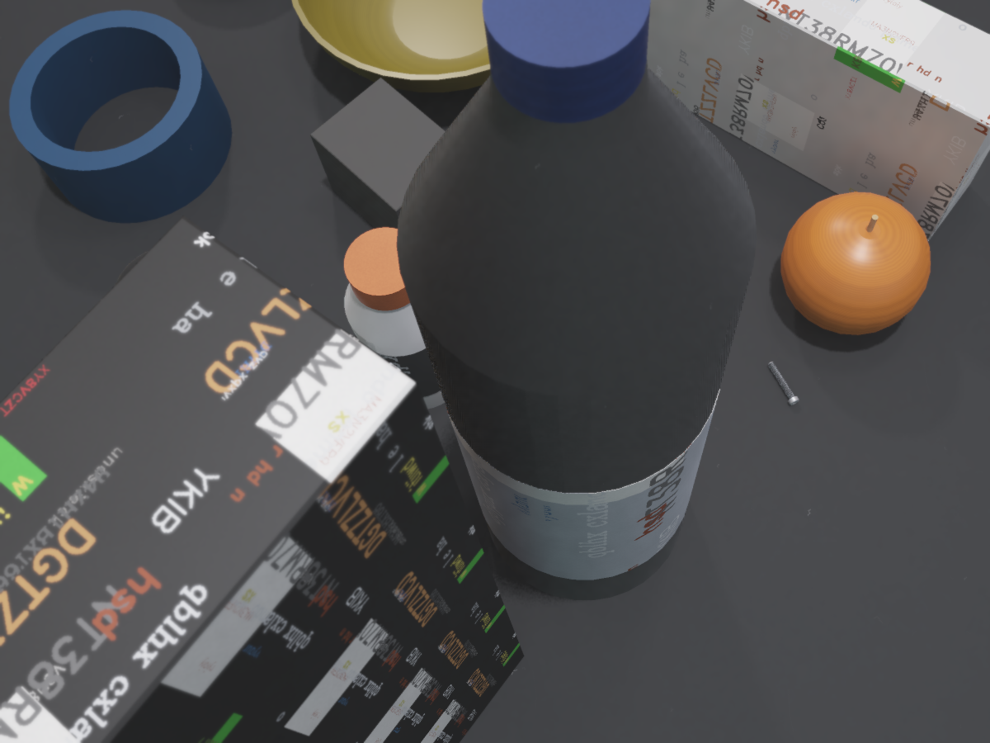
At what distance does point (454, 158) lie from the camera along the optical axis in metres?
0.233

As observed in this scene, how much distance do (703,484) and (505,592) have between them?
0.099 m

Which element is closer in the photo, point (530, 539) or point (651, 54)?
point (530, 539)

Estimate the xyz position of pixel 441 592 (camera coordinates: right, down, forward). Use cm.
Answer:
(-1.4, 5.6, 27.5)

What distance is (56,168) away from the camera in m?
0.516

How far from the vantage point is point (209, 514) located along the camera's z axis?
0.173 m

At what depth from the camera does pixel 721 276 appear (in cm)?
24.4

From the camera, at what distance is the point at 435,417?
49.8cm

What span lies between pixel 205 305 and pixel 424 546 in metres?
0.079

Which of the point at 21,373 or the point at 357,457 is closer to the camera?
the point at 357,457

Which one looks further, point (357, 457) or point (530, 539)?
point (530, 539)

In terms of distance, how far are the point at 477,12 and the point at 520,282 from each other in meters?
0.398

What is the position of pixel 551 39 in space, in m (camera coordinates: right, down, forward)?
(0.010, -0.058, 0.188)

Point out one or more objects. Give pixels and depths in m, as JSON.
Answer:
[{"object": "bottle", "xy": [577, 291], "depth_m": 0.228}]

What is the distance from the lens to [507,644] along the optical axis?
1.315 ft

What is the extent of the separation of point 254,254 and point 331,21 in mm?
135

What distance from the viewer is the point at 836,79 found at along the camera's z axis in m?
0.464

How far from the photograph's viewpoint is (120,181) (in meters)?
0.522
